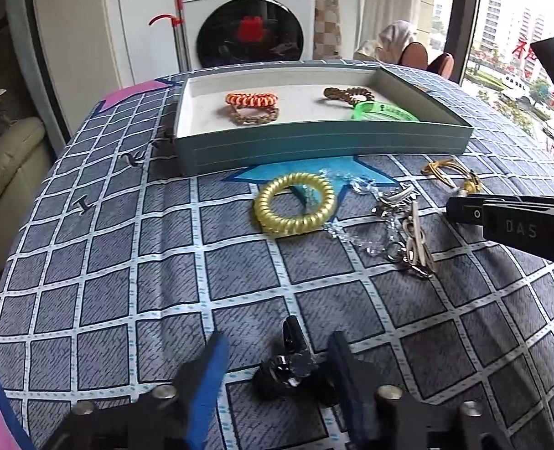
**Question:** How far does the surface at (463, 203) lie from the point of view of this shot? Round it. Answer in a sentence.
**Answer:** The camera is 17 cm from the surface at (463, 203).

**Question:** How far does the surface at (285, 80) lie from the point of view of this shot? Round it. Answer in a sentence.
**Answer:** The camera is 37 cm from the surface at (285, 80).

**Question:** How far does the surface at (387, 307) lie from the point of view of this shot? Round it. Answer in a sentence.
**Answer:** The camera is 13 cm from the surface at (387, 307).

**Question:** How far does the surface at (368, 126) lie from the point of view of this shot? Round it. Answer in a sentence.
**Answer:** The camera is 22 cm from the surface at (368, 126).

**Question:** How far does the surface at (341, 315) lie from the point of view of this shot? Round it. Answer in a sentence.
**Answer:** The camera is 13 cm from the surface at (341, 315).

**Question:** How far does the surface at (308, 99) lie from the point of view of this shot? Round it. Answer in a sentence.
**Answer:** The camera is 33 cm from the surface at (308, 99).

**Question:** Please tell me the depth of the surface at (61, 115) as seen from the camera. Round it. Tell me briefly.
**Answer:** Estimated at 79 cm.

